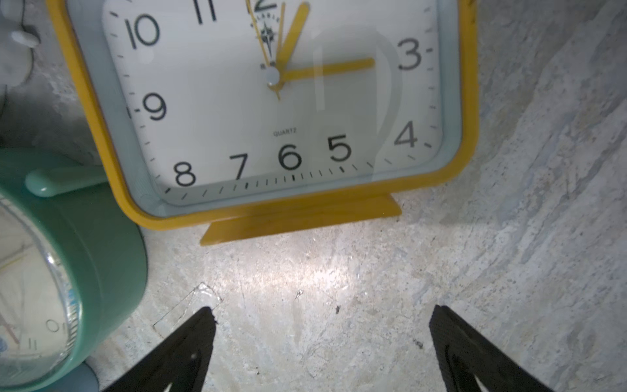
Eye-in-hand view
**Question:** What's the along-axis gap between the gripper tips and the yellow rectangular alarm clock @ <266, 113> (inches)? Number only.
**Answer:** 1.6

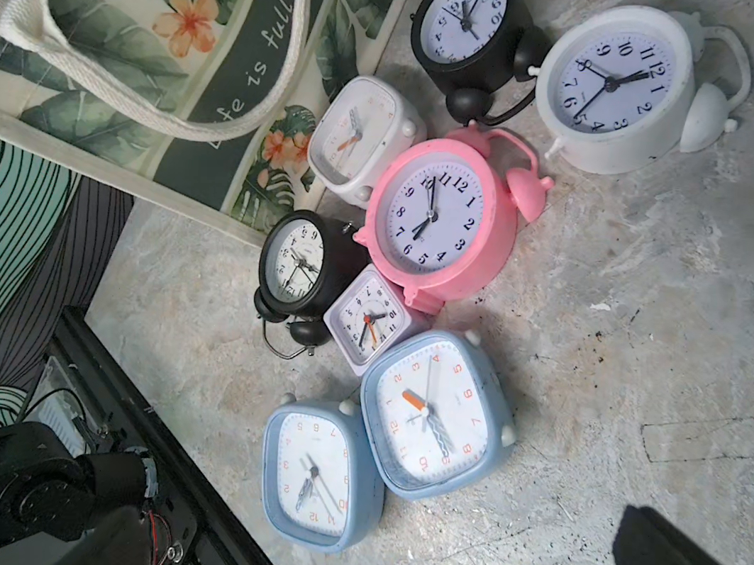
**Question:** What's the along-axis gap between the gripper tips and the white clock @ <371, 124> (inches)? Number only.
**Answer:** 13.2

